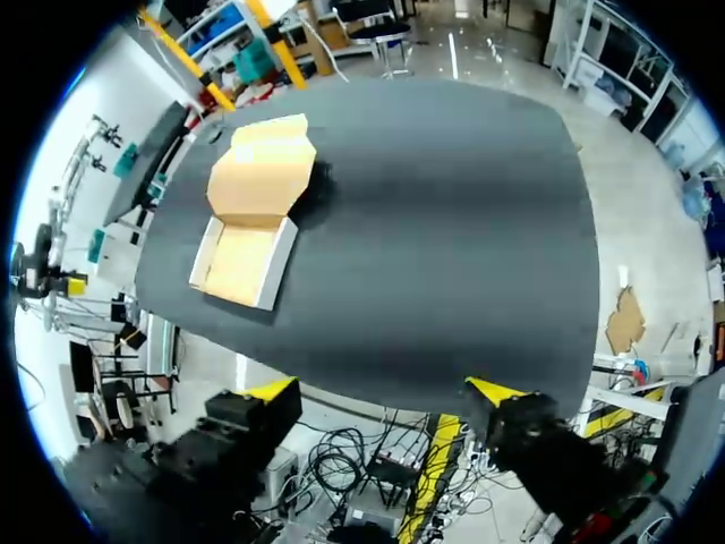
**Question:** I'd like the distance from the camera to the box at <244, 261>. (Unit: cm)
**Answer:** 37.8 cm, roughly.

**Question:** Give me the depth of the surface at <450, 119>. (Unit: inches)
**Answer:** Depth: 14.6 in.

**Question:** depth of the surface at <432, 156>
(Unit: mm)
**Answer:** The surface at <432, 156> sits about 358 mm away.

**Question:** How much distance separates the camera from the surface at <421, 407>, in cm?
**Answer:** I'd say 28.9 cm.

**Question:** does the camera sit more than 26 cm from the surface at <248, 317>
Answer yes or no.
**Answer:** Yes.

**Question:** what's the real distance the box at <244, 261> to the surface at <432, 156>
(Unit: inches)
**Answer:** I'd say 15.0 in.

